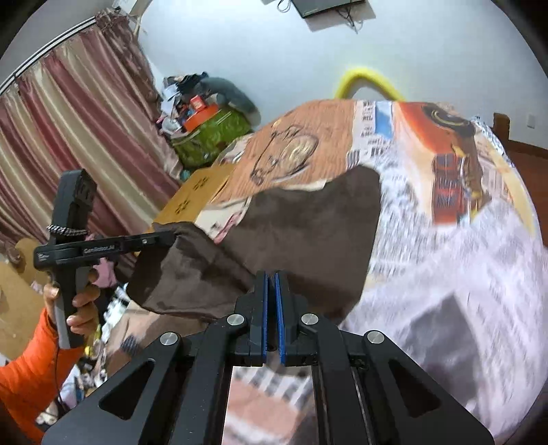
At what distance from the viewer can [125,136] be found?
137.1cm

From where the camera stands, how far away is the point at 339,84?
1.06 meters

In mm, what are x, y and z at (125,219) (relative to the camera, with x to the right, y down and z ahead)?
(-1123, -67, 1411)

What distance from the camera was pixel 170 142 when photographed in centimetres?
169.8

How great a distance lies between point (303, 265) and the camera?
242 mm

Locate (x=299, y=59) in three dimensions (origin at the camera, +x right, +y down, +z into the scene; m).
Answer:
(0.204, -1.085, 1.031)

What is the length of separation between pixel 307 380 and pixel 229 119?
1.71m

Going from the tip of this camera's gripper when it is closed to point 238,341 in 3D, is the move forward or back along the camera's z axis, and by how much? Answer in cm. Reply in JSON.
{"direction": "back", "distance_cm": 5.8}

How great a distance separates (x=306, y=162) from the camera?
486 millimetres

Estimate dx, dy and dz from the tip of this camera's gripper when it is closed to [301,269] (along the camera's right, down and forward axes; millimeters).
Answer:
(38, 11, 109)

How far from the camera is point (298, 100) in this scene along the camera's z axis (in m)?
1.31

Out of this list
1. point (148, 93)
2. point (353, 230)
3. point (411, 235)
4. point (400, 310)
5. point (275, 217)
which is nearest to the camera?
point (400, 310)

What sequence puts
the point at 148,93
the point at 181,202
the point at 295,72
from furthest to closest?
1. the point at 148,93
2. the point at 295,72
3. the point at 181,202

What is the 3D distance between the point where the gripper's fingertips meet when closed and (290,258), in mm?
130

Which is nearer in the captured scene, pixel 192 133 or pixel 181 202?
pixel 181 202

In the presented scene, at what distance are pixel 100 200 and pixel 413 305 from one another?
1.87 meters

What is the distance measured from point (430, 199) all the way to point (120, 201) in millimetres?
1815

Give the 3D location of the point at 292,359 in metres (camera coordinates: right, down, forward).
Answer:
(0.009, 0.047, 0.065)

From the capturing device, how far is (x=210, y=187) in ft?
2.62

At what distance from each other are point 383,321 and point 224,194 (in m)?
0.55

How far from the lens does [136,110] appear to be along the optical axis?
1.43 metres

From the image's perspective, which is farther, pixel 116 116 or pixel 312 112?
pixel 116 116

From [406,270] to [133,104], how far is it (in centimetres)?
216.9

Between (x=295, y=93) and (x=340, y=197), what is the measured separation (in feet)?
4.40

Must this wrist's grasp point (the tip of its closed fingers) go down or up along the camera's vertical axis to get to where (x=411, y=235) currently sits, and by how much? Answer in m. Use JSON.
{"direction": "up", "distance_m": 0.029}

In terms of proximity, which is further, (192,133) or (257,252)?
(192,133)

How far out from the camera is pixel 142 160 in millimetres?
1504
